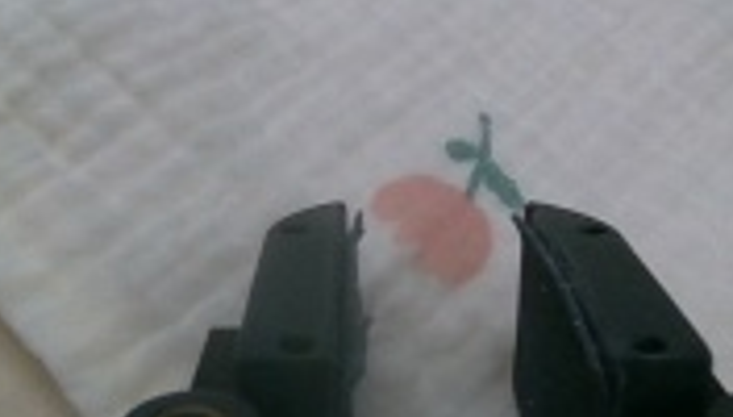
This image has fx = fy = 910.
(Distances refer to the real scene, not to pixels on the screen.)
Input: Give me the direct distance from pixel (630,6) to pixel (22,39). Roughly is fine.
Output: 10 centimetres.
Input: I need the actual distance from pixel (676,214) to pixel (181,348), not the on-screen one. Roughly is fine.
Output: 7 centimetres.
Input: Report the depth value at pixel (568,139). Roughly is fine.
Output: 14 centimetres.
Input: Judge whether pixel (2,72) lies more than 9 centimetres away from the camera. Yes or no?
Output: Yes.
Input: Tell me how far into the scene pixel (406,352) sits, measured from the camera. Roughly is fine.
Output: 10 centimetres.
Input: Determine whether pixel (22,39) is positioned at a distance of less than 31 centimetres from the camera. Yes or no?
Output: Yes.
Input: Which of the two, pixel (181,348) or pixel (630,6), is further from the camera?
Output: Pixel (630,6).
